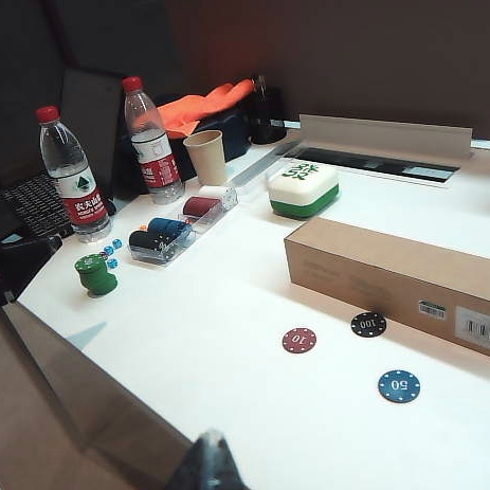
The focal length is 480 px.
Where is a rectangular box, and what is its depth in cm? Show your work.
Pixel: (421, 288)
Opposite edges: (410, 326), (430, 245)
Apparent size = sqrt((430 - 410)^2 + (326 - 245)^2) = 83 px
Actual size: about 9.0 cm
Depth = focal length * actual size / apparent size = 480 * 9.0 / 83 = 52.0 cm
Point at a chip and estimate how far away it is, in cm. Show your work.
Pixel: (368, 323)
Opposite edges: (350, 324), (386, 324)
Apparent size = 386 - 350 = 36 px
Actual size: about 3.9 cm
Depth = focal length * actual size / apparent size = 480 * 3.9 / 36 = 52.0 cm
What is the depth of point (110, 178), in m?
0.89
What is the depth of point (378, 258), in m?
0.53
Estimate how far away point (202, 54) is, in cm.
118.5
